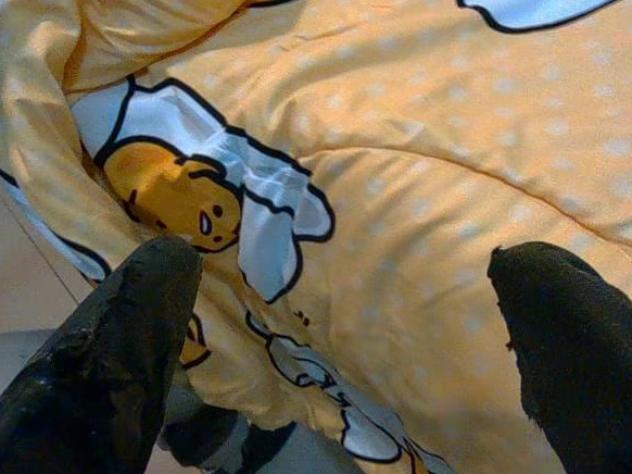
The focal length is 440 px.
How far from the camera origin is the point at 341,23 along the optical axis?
32.3 centimetres

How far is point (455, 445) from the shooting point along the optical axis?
0.301m

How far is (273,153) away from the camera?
310mm

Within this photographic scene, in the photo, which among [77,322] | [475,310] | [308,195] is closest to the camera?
[77,322]

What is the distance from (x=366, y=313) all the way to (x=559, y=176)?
13.9 cm

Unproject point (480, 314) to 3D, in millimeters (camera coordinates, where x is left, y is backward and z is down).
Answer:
(-86, -231, 41)

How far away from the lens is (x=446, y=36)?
287 millimetres

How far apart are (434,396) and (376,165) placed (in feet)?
0.501

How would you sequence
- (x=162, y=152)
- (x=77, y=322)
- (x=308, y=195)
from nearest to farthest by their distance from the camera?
1. (x=77, y=322)
2. (x=308, y=195)
3. (x=162, y=152)

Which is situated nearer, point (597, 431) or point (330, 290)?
point (597, 431)

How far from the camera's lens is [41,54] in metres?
0.313

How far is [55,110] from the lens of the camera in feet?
1.069

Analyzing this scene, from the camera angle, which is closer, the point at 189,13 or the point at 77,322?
the point at 77,322

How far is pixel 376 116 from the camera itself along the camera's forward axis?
258 mm

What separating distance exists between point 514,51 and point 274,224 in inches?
7.74

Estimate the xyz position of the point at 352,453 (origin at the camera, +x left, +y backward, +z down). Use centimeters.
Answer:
(-3.8, -46.8, 22.7)

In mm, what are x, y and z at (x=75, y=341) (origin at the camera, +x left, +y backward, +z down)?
(34, -62, 15)

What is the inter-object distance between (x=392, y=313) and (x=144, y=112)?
0.253 m

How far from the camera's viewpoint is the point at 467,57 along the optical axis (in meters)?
0.275

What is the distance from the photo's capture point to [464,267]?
0.765ft

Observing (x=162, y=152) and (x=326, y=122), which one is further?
(x=162, y=152)

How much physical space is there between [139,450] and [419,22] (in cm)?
31.0

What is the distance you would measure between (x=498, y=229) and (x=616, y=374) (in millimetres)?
169
